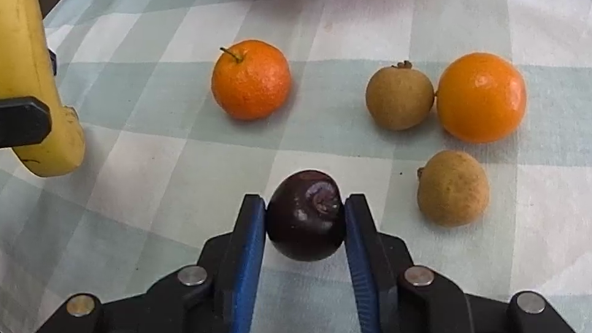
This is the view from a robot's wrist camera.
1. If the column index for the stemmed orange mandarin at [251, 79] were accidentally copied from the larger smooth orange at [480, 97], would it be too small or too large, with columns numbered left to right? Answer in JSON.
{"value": "too large"}
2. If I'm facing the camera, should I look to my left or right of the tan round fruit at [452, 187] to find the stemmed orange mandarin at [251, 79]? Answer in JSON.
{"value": "right"}
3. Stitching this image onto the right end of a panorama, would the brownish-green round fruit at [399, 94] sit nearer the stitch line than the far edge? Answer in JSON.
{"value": "no"}
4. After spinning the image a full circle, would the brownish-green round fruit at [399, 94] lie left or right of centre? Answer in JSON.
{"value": "right"}
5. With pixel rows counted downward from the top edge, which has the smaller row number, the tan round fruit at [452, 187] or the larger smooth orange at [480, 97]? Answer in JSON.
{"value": "the larger smooth orange"}
